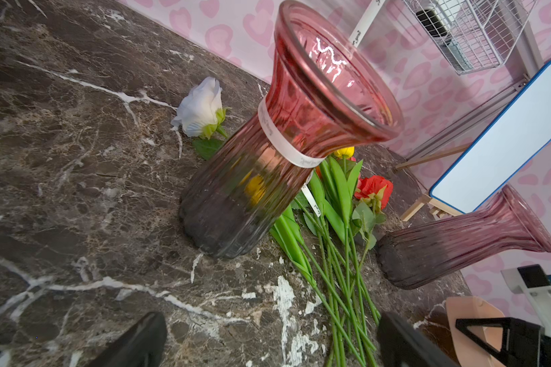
Under the convention that brightness falls off with distance from the lens in a depth image, which object shows up more dimly, the banded vase or the white rose at (200, 109)?

The white rose

Ranking the objects by how close they appear to the image's bottom edge, closest first, does the white rose at (200, 109) rank above the banded vase?

No

If the gripper slid straight sideways into the white rose at (200, 109), which side of the white rose at (200, 109), as the camera sees it, would take the hit, left or right?

Right

